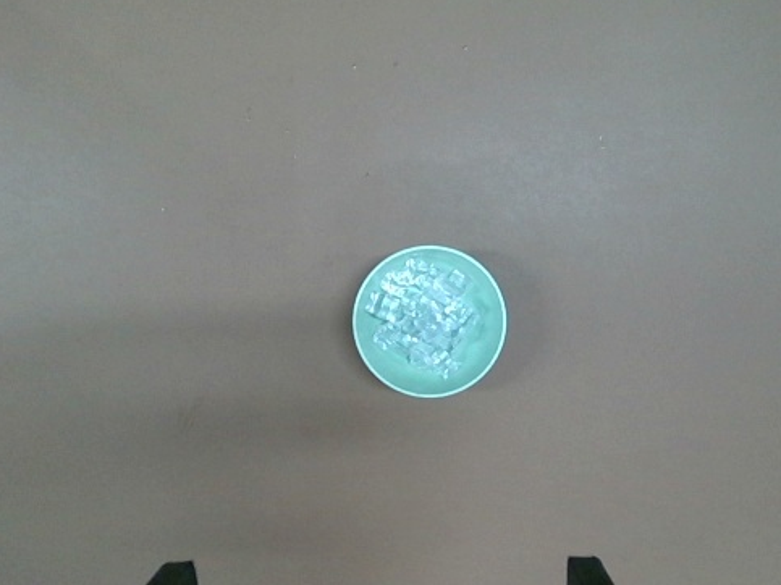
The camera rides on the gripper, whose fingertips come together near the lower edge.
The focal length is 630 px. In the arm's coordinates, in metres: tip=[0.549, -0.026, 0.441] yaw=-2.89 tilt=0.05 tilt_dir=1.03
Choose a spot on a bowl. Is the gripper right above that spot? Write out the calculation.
Bowl: at (429, 324)
Where the gripper would land: (424, 337)
Error right in the picture ~ 0.004 m
Error up in the picture ~ 0.012 m
Picture right, in the arm's axes = (cos(yaw), sin(yaw)) = (cos(-2.89), sin(-2.89)) = (-0.969, -0.249)
Picture up, in the arm's axes = (-sin(yaw), cos(yaw)) = (0.249, -0.969)
Move = error right * picture right + error up * picture up = 0.004 * (-0.969, -0.249) + 0.012 * (0.249, -0.969) = (-0.001, -0.013) m
Target = tip + move = (0.549, -0.026) + (-0.001, -0.013) = (0.548, -0.039) m
Length of the move = sqrt((-0.001)**2 + (-0.013)**2) = 0.013 m
Lined up (within 0.02 m)? 0.013 < 0.02, so yes
